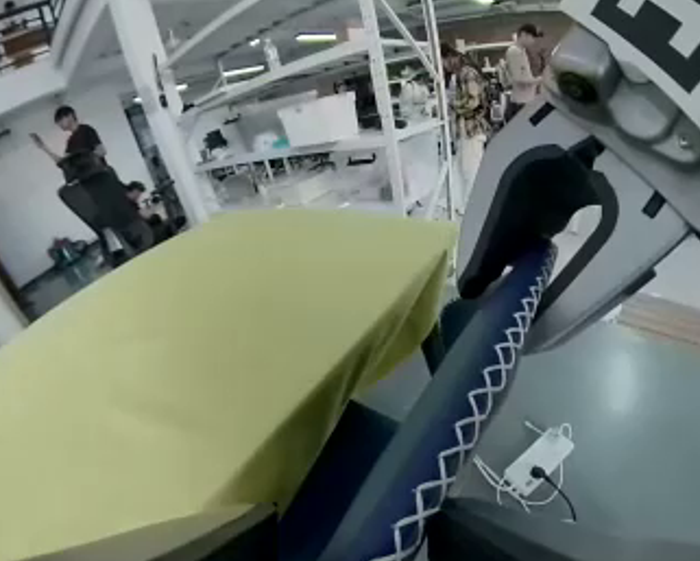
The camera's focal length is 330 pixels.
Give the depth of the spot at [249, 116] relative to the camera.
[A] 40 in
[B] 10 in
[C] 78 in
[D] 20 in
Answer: C
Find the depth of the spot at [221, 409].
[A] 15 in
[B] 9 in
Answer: B
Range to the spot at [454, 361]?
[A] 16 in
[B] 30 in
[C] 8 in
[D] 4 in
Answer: D
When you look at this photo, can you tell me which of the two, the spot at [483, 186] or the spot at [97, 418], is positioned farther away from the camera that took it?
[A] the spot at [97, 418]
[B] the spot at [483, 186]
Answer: A
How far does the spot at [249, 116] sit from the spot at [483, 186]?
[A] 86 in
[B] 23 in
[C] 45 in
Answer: A
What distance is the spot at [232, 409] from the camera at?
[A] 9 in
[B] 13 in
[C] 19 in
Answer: A
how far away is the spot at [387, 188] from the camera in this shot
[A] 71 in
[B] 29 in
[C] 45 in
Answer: A
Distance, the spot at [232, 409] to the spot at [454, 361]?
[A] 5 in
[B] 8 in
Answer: B
